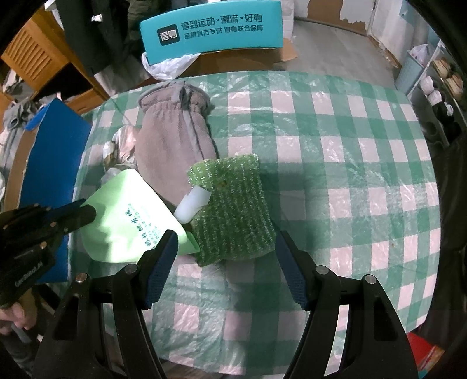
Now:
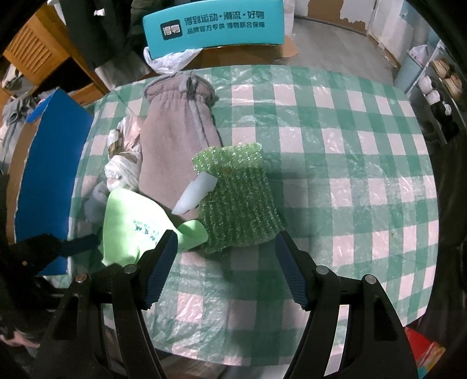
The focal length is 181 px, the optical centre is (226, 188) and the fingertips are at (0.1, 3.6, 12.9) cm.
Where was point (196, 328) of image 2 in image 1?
[192, 338]
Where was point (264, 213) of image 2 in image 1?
[259, 228]
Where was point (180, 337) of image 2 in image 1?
[176, 345]
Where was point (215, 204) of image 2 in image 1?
[209, 219]
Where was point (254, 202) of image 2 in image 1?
[248, 216]
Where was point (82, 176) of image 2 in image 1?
[80, 185]
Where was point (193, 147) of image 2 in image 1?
[187, 159]
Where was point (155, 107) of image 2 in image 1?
[149, 118]
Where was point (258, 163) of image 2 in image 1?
[254, 176]
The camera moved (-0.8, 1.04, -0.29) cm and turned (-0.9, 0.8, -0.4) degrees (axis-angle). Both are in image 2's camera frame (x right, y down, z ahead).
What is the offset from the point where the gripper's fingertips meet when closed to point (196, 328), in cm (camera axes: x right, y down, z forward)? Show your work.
Same point in image 1: (192, 338)
Lens distortion: too large to triangulate
Depth by eye ≈ 15.5 cm
Right of the camera ≈ -3.3 cm
Down from the camera ≈ 15.8 cm
From the fingertips = (right, down, depth) - fingertips = (-3.3, 15.8, 15.5) - (0.1, 3.6, 12.9) = (-3.4, 12.2, 2.6) cm
Is that point where the fingertips would close? no
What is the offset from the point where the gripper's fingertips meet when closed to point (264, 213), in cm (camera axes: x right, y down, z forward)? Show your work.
Same point in image 1: (259, 228)
Lens distortion: small
With the camera's turn undone = (259, 228) rotated by (0.9, -0.8, 0.4) degrees = (256, 225)
Disparity in y = 225 - 213 = 12 px
Pixels from centre = 225 - 188 = 37 px
Depth = (focal length × move down - pixels from centre × move ahead) / disparity = (181 × 1.04 - 37 × (-0.29)) / 12 = (188.24 - (-10.73)) / 12 = 198.97 / 12 = 16.6 cm
Right of the camera ≈ 3.6 cm
Down from the camera ≈ 2.4 cm
From the fingertips = (right, down, depth) - fingertips = (3.6, 2.4, 16.6) - (0.1, 3.6, 12.9) = (3.5, -1.2, 3.7) cm
Is that point where the fingertips would close? no
